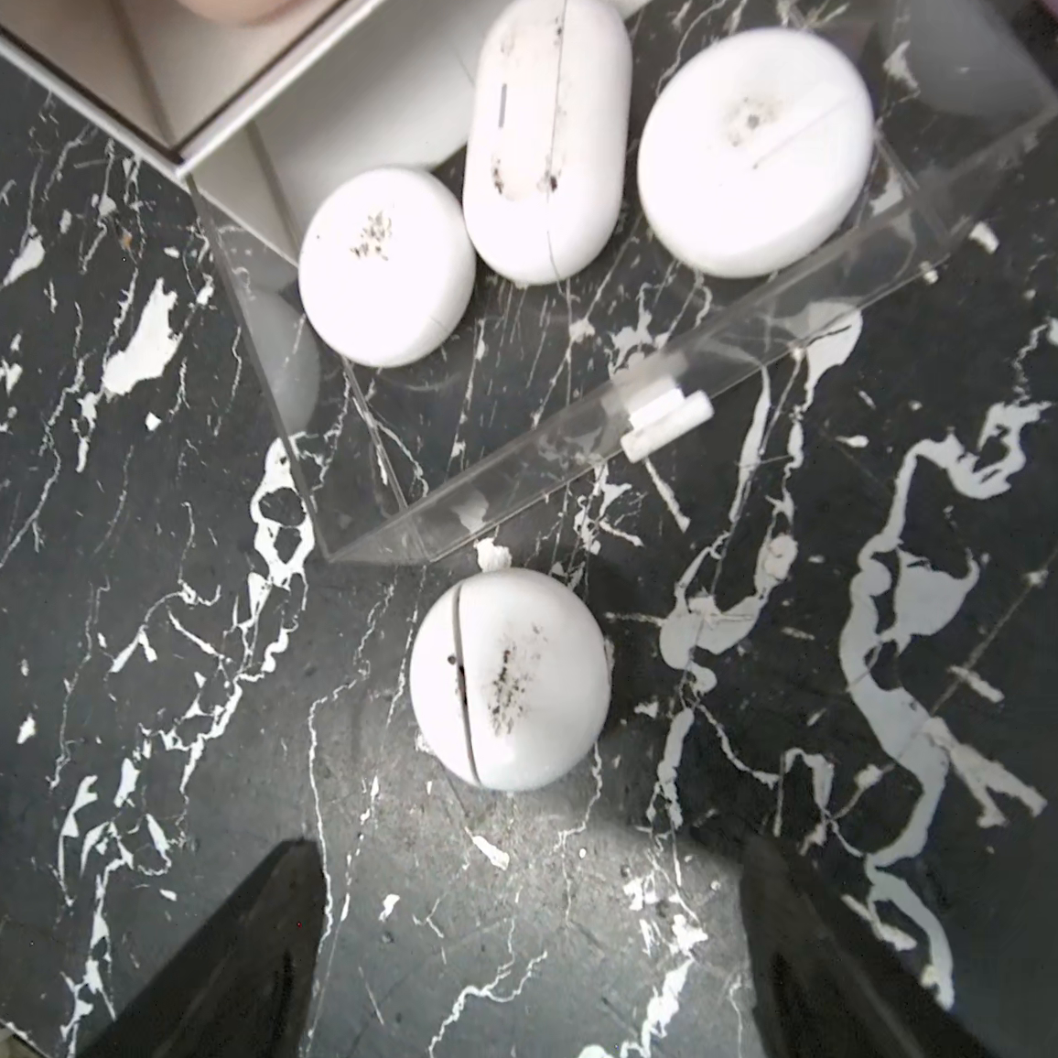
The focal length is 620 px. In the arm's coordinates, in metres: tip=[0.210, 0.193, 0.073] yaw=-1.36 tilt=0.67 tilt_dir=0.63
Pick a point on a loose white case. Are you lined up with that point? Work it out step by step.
Loose white case: at (508, 690)
Going straight down, the gripper lands at: (612, 771)
Gap right in the picture ≈ -0.019 m
Gap up in the picture ≈ 0.020 m
Picture right, in the arm's axes = (cos(yaw), sin(yaw)) = (cos(-1.36), sin(-1.36)) = (0.209, -0.978)
Picture up, in the arm's axes = (-sin(yaw), cos(yaw)) = (0.978, 0.209)
Move = gap right × picture right + gap up × picture up = -0.019 × (0.209, -0.978) + 0.020 × (0.978, 0.209) = (0.016, 0.023) m
Goal = tip + move = (0.210, 0.193) + (0.016, 0.023) = (0.226, 0.216) m
Distance to move = √(0.016² + 0.023²) = 0.028 m
Lined up (within 0.02 m)? 0.028 ≥ 0.02, so no
